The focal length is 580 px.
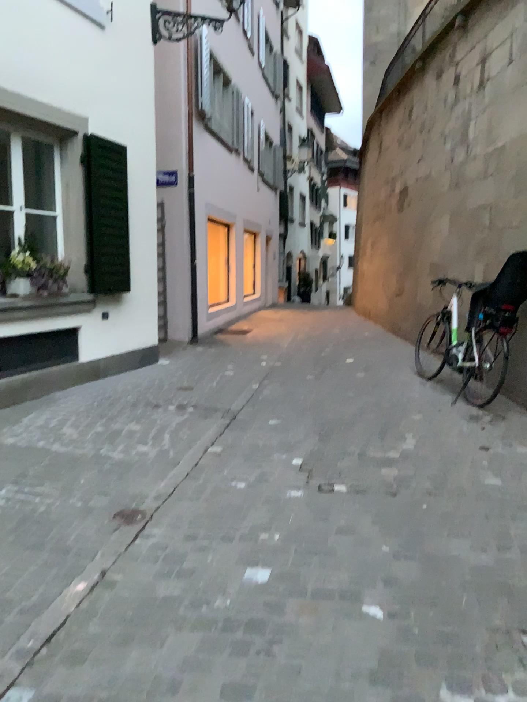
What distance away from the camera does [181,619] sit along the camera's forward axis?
2148mm

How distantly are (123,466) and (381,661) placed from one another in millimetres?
2239

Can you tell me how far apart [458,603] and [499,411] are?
2.97 m

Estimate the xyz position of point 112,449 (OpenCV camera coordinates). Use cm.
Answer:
(-104, 74, 402)

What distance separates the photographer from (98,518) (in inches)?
118

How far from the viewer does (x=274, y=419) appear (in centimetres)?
488

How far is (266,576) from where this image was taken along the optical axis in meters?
2.44

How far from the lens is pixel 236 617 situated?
2.15 metres

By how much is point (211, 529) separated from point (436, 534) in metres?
1.09

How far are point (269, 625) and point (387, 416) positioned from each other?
300 centimetres

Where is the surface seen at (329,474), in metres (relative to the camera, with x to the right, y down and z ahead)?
(0.42, 0.82, 3.62)

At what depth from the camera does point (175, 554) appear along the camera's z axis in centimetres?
265

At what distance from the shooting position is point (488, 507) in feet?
10.1

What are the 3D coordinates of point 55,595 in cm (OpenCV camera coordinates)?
(-83, 100, 232)

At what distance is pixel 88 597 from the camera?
7.57ft

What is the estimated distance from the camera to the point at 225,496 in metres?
3.30

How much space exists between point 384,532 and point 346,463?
3.26 feet
